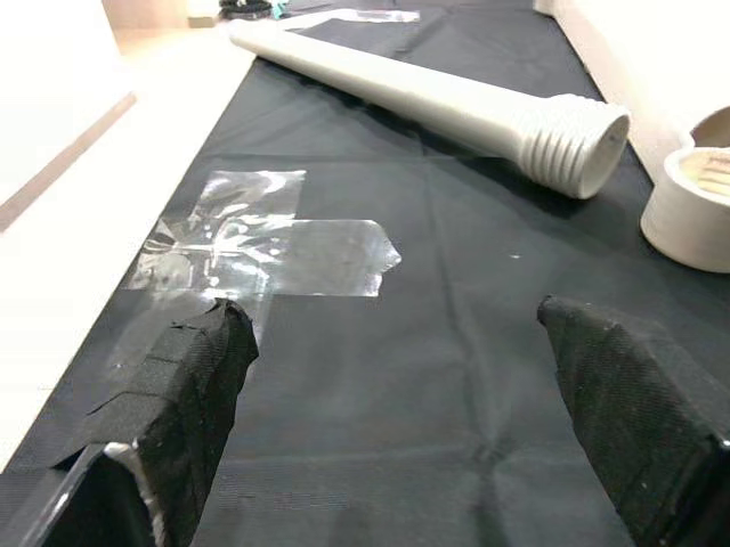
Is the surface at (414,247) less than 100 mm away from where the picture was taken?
no
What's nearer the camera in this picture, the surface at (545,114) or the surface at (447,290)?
The surface at (447,290) is closer to the camera.
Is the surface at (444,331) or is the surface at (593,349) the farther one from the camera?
The surface at (444,331) sits farther back.
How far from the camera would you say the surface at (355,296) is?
206 mm or so.
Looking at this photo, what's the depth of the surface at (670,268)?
It's roughly 211 mm from the lens.
